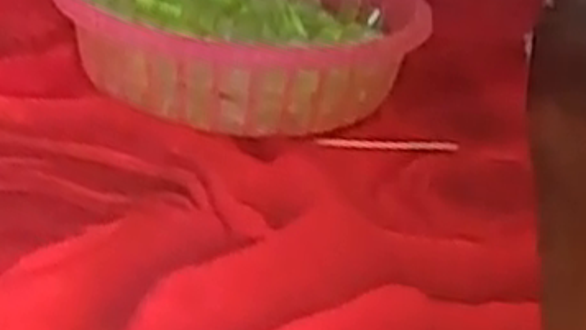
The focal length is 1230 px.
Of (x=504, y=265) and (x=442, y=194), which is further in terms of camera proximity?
(x=442, y=194)

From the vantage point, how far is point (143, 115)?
513mm

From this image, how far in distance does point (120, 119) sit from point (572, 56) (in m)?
0.331

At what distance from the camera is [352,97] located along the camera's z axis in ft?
1.774

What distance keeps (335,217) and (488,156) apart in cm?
10.6

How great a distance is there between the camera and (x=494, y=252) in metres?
0.448

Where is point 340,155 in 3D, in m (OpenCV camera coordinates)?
(0.020, -0.004, 0.525)

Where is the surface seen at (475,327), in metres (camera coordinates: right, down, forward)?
(0.060, 0.053, 0.401)

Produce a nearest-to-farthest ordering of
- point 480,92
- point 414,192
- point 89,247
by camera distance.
point 89,247 < point 414,192 < point 480,92

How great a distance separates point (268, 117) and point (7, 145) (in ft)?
0.356

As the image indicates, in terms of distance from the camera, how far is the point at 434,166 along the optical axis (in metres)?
0.514

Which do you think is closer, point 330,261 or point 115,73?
point 330,261

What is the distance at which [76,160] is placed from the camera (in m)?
0.482

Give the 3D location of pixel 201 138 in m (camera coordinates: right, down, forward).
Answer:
(-0.038, -0.011, 0.504)

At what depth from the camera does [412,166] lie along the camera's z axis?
51.3 centimetres

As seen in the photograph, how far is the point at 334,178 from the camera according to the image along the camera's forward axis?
1.622ft

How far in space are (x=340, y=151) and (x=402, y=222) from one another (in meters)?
0.068

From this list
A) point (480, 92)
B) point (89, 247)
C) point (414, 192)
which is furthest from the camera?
point (480, 92)

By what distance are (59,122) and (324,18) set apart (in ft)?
0.421

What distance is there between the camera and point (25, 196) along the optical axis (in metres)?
0.451

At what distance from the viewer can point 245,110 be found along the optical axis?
509 millimetres

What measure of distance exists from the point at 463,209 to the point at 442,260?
0.042 metres

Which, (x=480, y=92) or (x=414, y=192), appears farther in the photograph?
(x=480, y=92)
